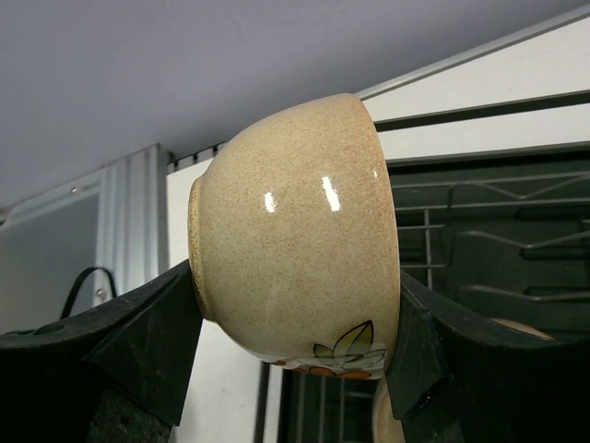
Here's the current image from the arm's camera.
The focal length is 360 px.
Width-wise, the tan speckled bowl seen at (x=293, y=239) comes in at 7 cm.
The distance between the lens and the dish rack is 28 cm.
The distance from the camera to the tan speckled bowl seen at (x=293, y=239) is 10 cm.
